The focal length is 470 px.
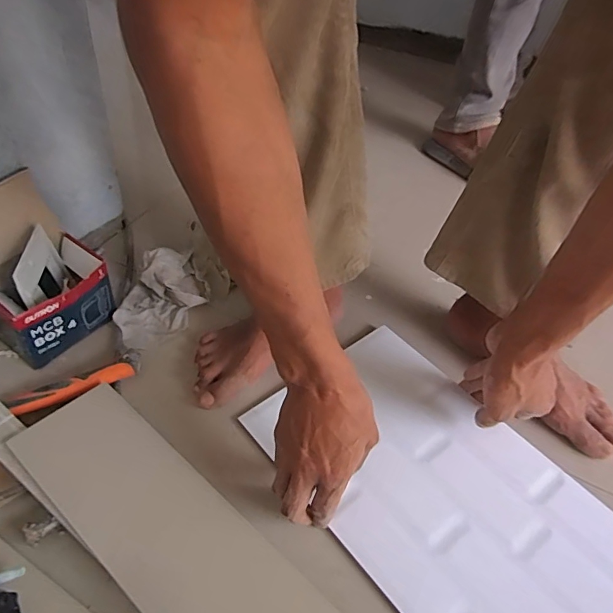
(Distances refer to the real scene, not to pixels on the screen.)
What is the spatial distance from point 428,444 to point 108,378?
0.38 metres

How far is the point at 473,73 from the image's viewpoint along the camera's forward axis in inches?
36.96

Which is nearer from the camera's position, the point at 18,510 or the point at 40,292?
the point at 18,510

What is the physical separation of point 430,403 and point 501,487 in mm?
119

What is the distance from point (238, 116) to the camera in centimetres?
28.4

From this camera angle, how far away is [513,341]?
0.45 metres

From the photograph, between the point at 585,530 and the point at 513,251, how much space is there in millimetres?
301

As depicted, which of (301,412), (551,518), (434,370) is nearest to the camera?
(301,412)

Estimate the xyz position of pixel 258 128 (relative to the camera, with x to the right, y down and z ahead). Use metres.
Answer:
(-0.031, -0.107, 0.296)

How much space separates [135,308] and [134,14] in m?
0.45

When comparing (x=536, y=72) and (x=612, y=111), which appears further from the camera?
(x=536, y=72)

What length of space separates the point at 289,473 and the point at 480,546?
8.49 inches

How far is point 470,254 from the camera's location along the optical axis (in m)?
0.59

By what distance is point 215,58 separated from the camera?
0.868ft

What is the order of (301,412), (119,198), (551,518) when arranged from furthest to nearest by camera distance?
(119,198)
(551,518)
(301,412)

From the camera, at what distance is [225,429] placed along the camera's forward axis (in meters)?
0.54

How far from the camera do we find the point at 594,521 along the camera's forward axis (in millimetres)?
514

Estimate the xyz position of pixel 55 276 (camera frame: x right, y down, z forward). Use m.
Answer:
(-0.326, -0.037, 0.583)

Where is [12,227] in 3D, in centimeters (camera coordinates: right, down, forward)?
(-35.7, -9.4, 54.6)

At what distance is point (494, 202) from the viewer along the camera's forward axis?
55.0 cm

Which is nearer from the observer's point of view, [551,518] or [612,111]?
[612,111]

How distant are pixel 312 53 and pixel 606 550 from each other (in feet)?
1.81

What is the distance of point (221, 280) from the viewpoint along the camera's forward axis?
69.1cm
